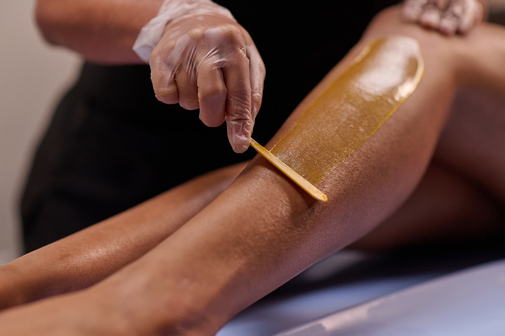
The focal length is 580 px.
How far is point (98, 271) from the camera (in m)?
0.608
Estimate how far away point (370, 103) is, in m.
0.625
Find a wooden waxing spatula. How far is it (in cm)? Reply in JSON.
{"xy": [290, 172], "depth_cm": 57.5}
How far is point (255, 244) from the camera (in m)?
0.542
